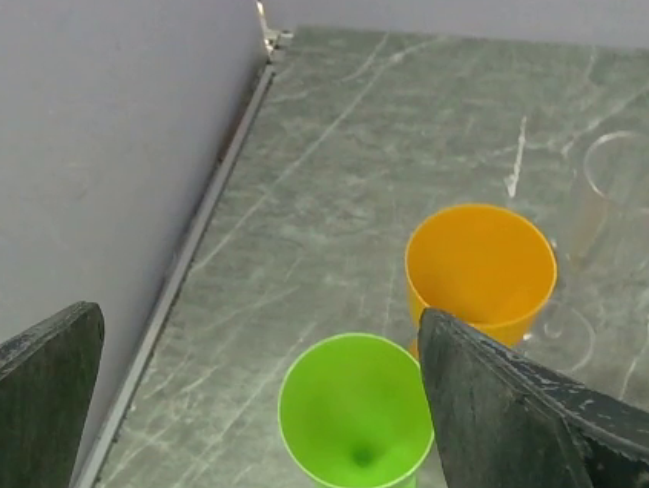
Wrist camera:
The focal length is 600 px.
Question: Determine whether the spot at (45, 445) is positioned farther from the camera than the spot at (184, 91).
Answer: nope

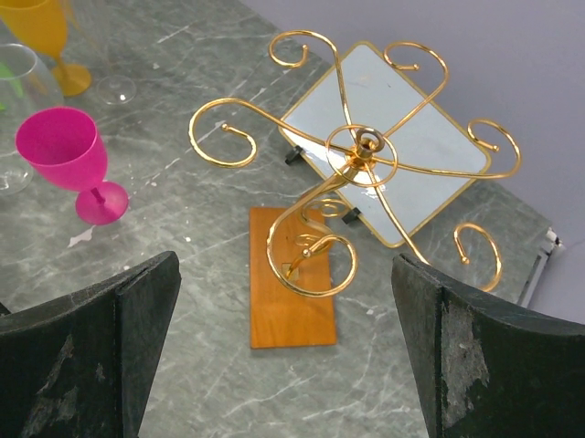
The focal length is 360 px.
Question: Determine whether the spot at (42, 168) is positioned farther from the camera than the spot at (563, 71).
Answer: nope

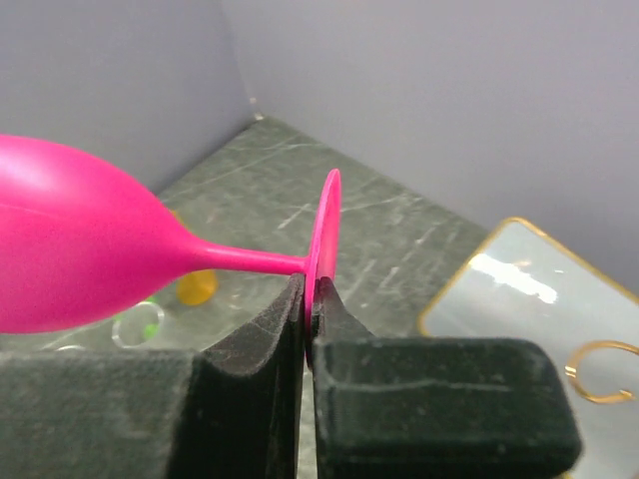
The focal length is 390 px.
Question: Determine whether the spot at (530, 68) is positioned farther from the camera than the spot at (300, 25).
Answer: nope

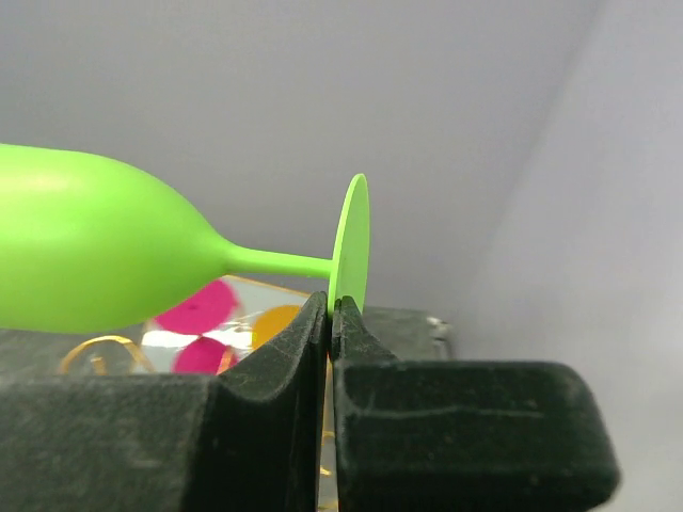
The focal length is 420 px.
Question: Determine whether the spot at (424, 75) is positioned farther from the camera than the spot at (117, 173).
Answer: yep

